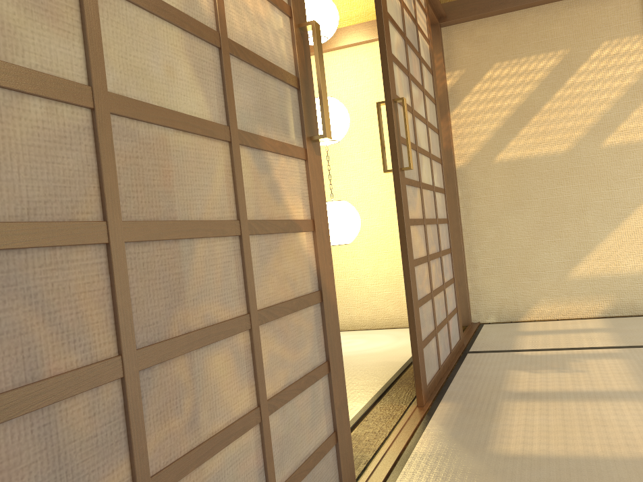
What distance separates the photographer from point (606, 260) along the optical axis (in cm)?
416

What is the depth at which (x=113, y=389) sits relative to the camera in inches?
30.9

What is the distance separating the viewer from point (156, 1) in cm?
96

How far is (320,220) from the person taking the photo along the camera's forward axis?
1545 millimetres

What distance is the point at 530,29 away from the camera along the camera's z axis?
4279mm

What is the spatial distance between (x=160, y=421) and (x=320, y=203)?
812 mm

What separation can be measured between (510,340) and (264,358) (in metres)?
2.77

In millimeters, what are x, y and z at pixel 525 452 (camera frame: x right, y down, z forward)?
(638, 661, 1866)

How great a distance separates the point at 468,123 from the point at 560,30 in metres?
0.87

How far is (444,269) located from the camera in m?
3.35

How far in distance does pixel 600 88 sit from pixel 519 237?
3.78 feet

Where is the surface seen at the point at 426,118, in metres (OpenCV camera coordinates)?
(0.57, -0.66, 3.26)

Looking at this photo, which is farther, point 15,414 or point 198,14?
point 198,14

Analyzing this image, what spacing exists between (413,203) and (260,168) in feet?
5.12

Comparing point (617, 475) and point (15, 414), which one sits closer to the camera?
point (15, 414)

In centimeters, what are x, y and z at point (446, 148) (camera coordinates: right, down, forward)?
(92, -68, 441)

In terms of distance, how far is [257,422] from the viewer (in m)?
1.13

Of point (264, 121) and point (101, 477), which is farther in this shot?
point (264, 121)

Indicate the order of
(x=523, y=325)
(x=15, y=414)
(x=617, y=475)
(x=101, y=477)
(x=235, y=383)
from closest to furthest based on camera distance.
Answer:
(x=15, y=414) → (x=101, y=477) → (x=235, y=383) → (x=617, y=475) → (x=523, y=325)

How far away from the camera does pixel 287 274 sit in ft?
4.41

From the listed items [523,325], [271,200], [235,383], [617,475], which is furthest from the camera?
[523,325]

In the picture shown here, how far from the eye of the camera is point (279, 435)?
4.02 ft

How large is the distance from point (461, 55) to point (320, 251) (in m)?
3.41
